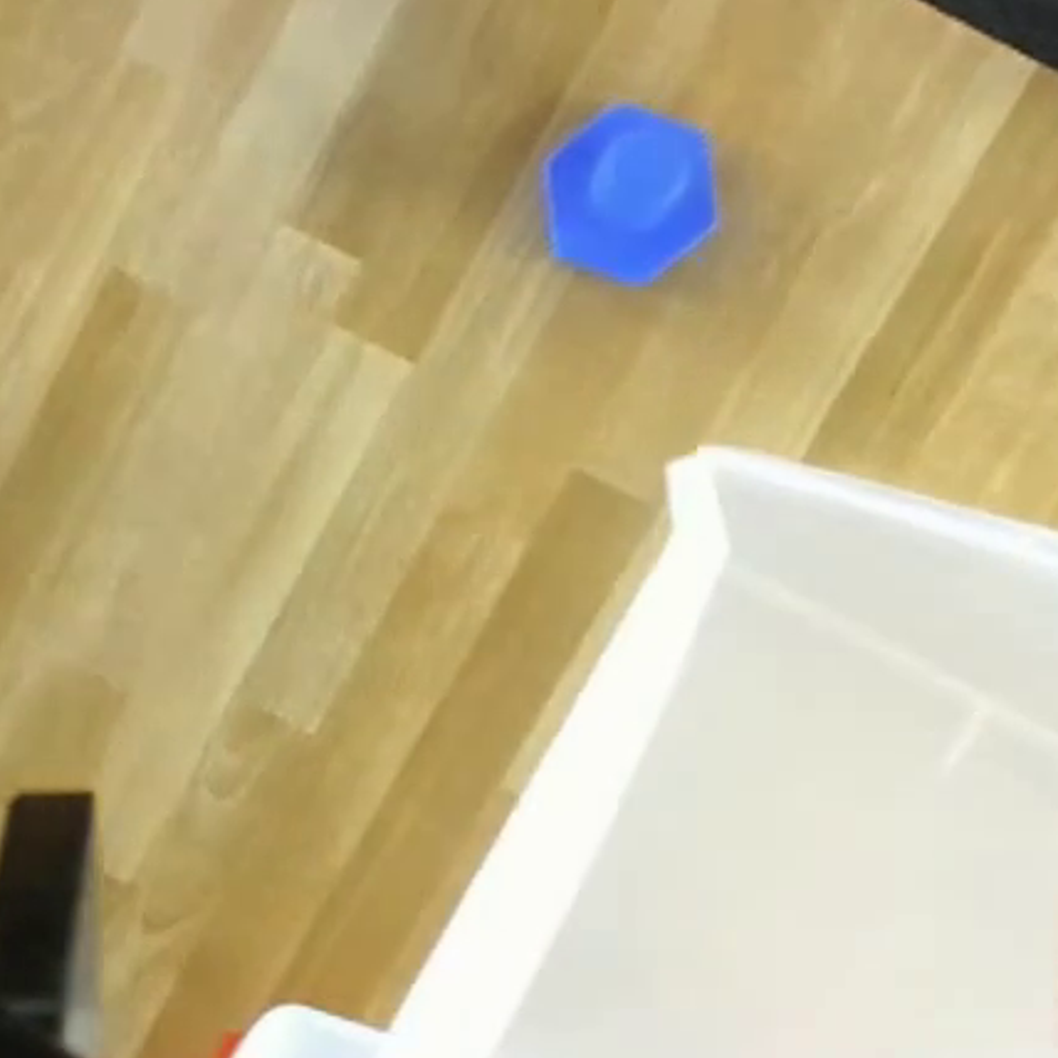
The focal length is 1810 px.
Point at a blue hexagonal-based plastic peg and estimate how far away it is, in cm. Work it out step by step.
Pixel: (629, 166)
Edges: (546, 163), (713, 226)
Size in pixels = √((713 - 546)² + (226 - 163)²) = 178 px
Actual size ≈ 4.9 cm
Distance from the camera = focal length × actual size / size in pixels = 1810 × 4.9 / 178 = 49.8 cm
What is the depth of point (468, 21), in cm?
51.8
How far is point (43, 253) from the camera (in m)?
0.542
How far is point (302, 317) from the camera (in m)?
0.534
